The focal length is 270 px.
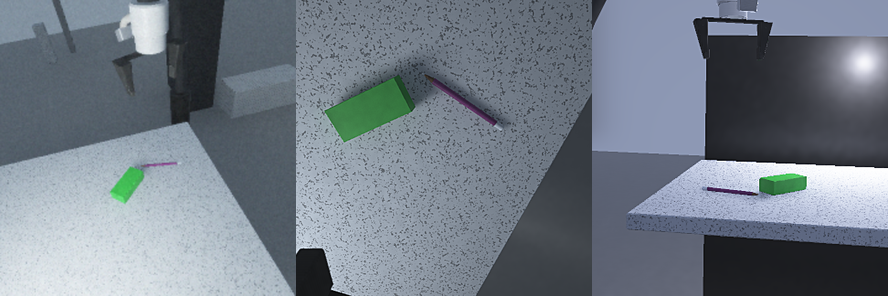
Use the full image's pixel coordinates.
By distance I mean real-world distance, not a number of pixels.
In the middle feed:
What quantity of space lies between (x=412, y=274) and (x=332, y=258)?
0.140 meters

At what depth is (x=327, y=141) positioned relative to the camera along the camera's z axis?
38.9cm

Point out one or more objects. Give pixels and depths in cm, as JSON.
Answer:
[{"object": "block", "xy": [371, 109], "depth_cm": 33.7}, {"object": "pen", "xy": [464, 102], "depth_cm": 35.0}]

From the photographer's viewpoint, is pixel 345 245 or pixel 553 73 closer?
pixel 553 73

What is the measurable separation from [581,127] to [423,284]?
0.842 m

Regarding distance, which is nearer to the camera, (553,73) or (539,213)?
(553,73)

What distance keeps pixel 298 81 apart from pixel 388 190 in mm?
195

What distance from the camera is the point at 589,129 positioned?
1.007m

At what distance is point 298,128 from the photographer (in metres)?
0.384

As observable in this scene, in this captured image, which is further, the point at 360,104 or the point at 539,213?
the point at 539,213

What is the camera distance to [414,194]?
412 millimetres

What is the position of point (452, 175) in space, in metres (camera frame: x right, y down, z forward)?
(0.012, 0.042, 0.398)

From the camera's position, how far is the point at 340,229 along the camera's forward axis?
0.442 metres

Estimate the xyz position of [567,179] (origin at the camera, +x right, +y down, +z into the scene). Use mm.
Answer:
(517, 132, 1086)

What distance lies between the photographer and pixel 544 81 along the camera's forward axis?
34.2cm

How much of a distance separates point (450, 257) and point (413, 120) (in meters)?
0.245

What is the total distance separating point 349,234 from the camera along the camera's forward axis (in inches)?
17.52

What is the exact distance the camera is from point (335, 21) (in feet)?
1.091
